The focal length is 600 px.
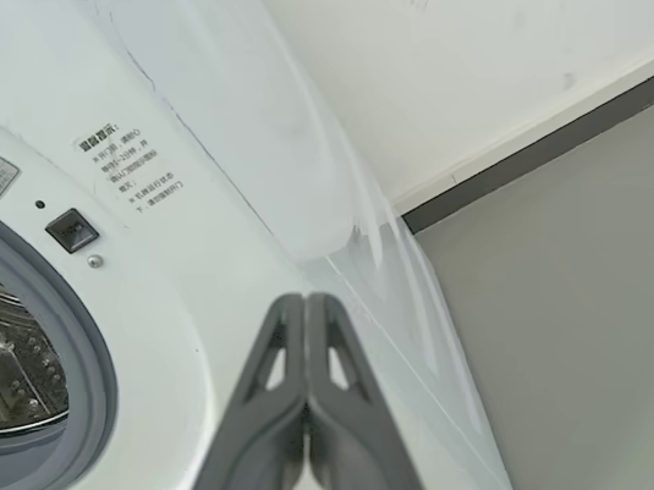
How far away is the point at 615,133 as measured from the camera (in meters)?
0.952

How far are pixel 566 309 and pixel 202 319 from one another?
1.785 feet

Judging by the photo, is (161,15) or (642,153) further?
(642,153)

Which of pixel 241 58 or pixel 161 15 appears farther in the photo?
pixel 241 58

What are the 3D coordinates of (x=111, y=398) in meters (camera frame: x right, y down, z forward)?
(-0.154, 0.110, 0.420)

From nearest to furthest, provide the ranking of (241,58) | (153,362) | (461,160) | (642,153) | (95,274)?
(95,274), (153,362), (241,58), (642,153), (461,160)

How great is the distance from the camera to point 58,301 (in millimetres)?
367

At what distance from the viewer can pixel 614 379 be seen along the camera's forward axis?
0.644 metres

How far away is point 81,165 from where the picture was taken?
0.301 m

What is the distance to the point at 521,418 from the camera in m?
0.674

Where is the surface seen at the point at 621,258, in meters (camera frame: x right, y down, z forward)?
(0.366, 0.017, 0.767)

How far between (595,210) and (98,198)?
2.400ft

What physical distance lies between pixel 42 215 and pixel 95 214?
32 millimetres

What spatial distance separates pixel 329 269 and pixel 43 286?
0.178 meters

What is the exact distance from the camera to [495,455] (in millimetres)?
616

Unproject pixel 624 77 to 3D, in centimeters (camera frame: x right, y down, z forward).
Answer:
(43.7, -24.7, 92.0)

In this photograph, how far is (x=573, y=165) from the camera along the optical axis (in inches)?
37.57

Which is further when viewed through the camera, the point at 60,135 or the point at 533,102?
the point at 533,102

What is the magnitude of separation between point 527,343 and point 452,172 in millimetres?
352

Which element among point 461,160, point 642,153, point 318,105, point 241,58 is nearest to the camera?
point 241,58

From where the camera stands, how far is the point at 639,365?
2.095ft

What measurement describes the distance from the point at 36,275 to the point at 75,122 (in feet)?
0.379

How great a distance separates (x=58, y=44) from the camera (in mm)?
270
